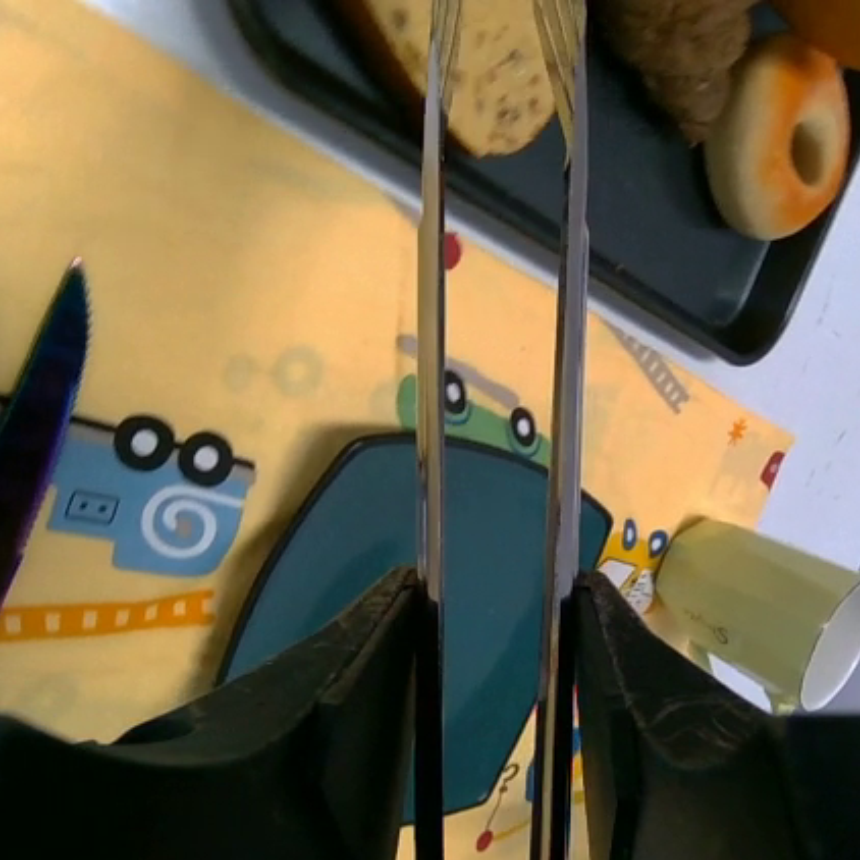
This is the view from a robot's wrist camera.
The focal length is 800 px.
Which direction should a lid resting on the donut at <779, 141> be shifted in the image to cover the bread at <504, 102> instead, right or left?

Left.

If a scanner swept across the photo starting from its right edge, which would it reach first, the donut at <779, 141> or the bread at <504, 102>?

The donut.

